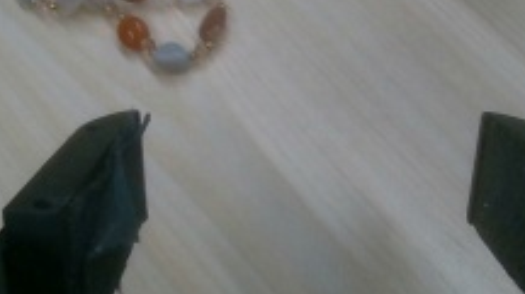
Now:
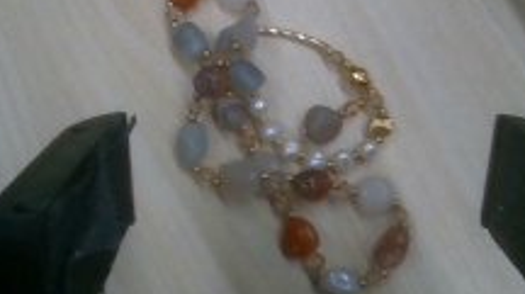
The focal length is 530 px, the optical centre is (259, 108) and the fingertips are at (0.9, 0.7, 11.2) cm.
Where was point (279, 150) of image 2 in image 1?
out of view
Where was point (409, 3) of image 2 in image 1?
out of view
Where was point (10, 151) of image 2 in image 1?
out of view
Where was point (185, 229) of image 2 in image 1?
[33, 52]
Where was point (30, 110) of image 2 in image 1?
out of view
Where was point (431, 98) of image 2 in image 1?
out of view
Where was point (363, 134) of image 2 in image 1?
out of view
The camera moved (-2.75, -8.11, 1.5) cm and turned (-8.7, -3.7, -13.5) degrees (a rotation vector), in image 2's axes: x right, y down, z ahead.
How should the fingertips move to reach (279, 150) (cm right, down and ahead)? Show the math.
Match in image 1: out of view, so can't triangulate
Depth: about 13.6 cm
Right of the camera = (x - centre x) * depth / focal length = (279 - 259) * 13.6 / 530 = 0.5 cm
Down from the camera = (y - centre y) * depth / focal length = (150 - 108) * 13.6 / 530 = 1.1 cm
Offset = (right, down, depth) - fingertips = (0.5, 1.1, 13.6) - (0.9, 0.7, 11.2) = (-0.4, 0.4, 2.4) cm
Between the fingers? no
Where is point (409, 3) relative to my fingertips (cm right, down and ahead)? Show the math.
Match in image 1: out of view, so can't triangulate
Depth: about 14.6 cm
Right of the camera = (x - centre x) * depth / focal length = (409 - 259) * 14.6 / 530 = 4.1 cm
Down from the camera = (y - centre y) * depth / focal length = (3 - 108) * 14.6 / 530 = -2.9 cm
Offset = (right, down, depth) - fingertips = (4.1, -2.9, 14.6) - (0.9, 0.7, 11.2) = (3.2, -3.6, 3.4) cm
Between the fingers? no
